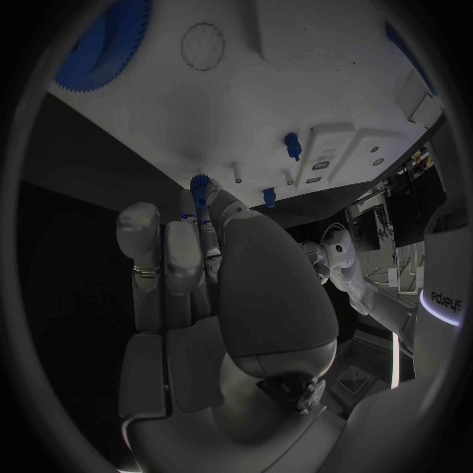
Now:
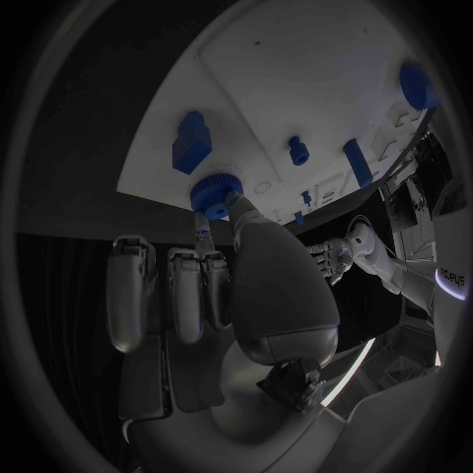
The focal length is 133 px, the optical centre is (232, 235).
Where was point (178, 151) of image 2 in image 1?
moved
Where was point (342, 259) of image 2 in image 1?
[318, 269]
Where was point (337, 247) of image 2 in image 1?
[312, 253]
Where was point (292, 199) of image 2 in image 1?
[266, 145]
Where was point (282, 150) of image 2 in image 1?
moved
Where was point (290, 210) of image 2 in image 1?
[258, 177]
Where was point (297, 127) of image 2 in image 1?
moved
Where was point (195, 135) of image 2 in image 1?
moved
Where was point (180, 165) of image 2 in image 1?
moved
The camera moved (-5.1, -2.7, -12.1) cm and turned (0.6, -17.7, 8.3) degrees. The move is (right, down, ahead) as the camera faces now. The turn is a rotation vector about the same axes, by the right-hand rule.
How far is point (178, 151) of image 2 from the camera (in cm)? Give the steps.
In image 1: it moved, so can't triangulate
Estimated depth ≈ 6.6 cm
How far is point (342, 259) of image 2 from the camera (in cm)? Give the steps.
In image 1: (318, 269)
Lens distortion: too large to triangulate
Estimated depth ≈ 31.0 cm
